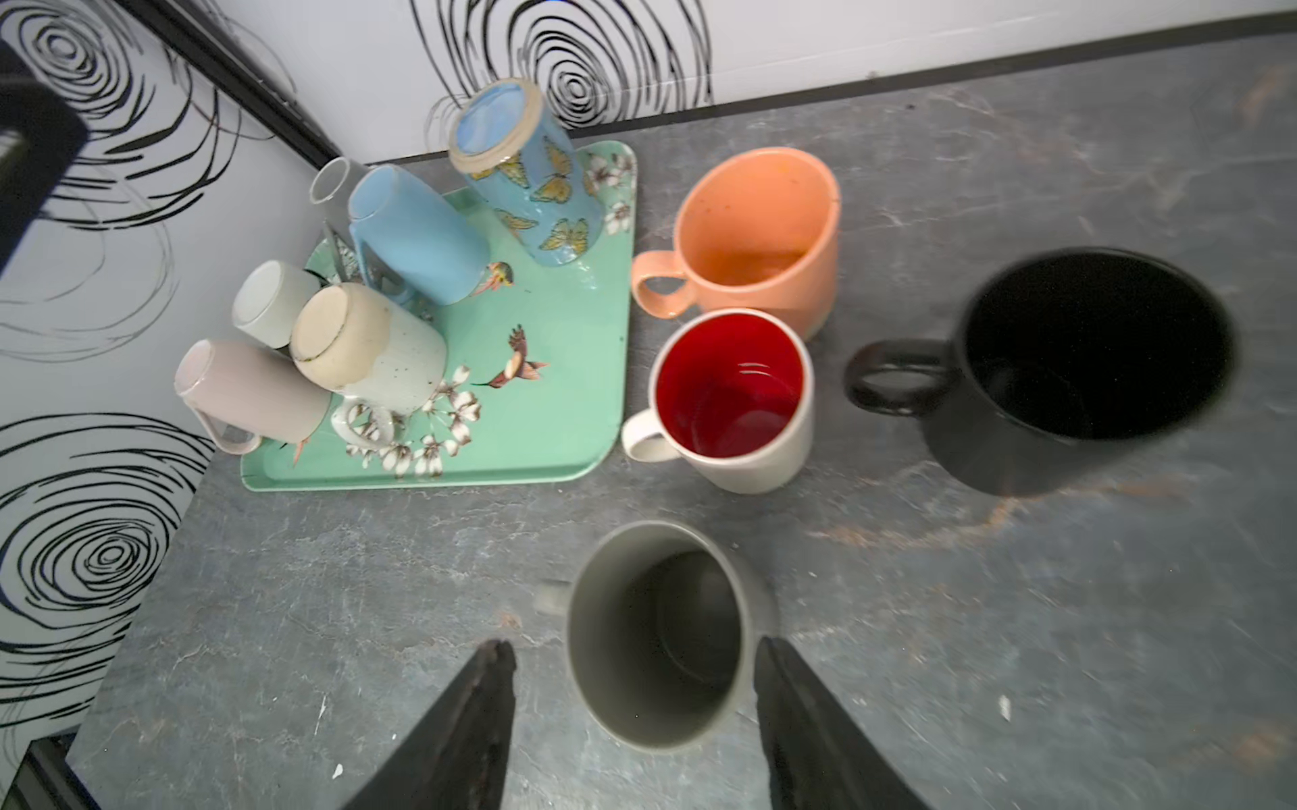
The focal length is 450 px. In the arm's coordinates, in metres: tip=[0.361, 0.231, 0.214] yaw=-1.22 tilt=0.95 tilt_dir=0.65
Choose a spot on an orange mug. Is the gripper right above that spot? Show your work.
Orange mug: at (754, 254)
Spot straight below the gripper: (762, 635)
Gap right in the picture ≈ 0.027 m
Gap up in the picture ≈ 0.228 m
Picture right, in the arm's axes = (cos(yaw), sin(yaw)) = (cos(-1.22), sin(-1.22)) = (0.344, -0.939)
Picture up, in the arm's axes = (-sin(yaw), cos(yaw)) = (0.939, 0.344)
Move = gap right · picture right + gap up · picture up = 0.027 · (0.344, -0.939) + 0.228 · (0.939, 0.344) = (0.223, 0.053) m
Target = tip + move = (0.361, 0.231) + (0.223, 0.053) = (0.584, 0.284) m
Distance to move = √(0.223² + 0.053²) = 0.229 m
Lined up (within 0.02 m)? 0.229 ≥ 0.02, so no
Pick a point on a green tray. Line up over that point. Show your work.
Green tray: at (542, 434)
Spot straight below the gripper: (762, 635)
Gap right in the picture ≈ -0.156 m
Gap up in the picture ≈ 0.137 m
Picture right, in the arm's axes = (cos(yaw), sin(yaw)) = (cos(-1.22), sin(-1.22)) = (0.344, -0.939)
Picture up, in the arm's axes = (-sin(yaw), cos(yaw)) = (0.939, 0.344)
Move = gap right · picture right + gap up · picture up = -0.156 · (0.344, -0.939) + 0.137 · (0.939, 0.344) = (0.075, 0.194) m
Target = tip + move = (0.361, 0.231) + (0.075, 0.194) = (0.436, 0.425) m
Distance to move = √(0.075² + 0.194²) = 0.208 m
Already lined up (within 0.02 m)? 0.208 ≥ 0.02, so no
